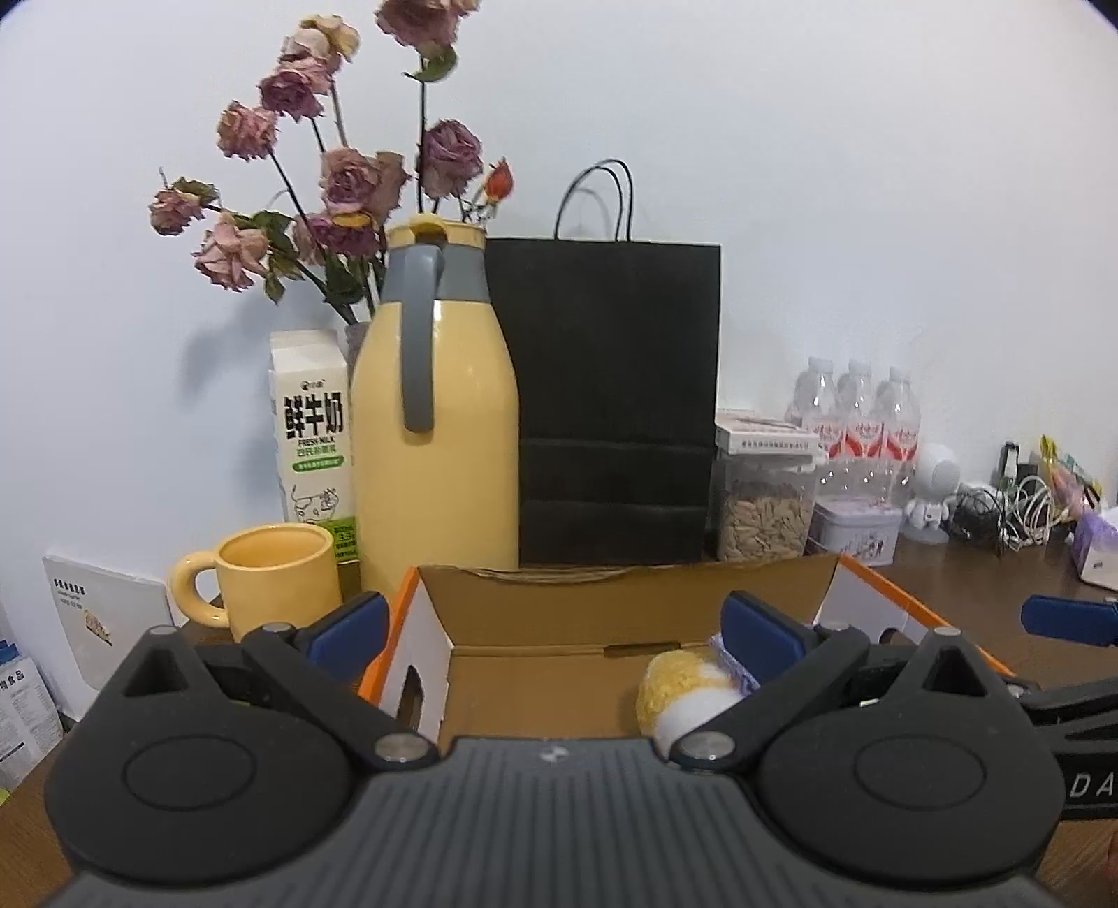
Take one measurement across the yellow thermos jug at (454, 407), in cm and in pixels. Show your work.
Physical size: about 13.1 cm
Endpoints: (349, 408), (518, 407)
Size in pixels = sqrt((518 - 349)^2 + (408 - 407)^2) = 169 px
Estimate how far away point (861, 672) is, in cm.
7.9
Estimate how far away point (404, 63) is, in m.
0.507
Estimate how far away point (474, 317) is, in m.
0.375
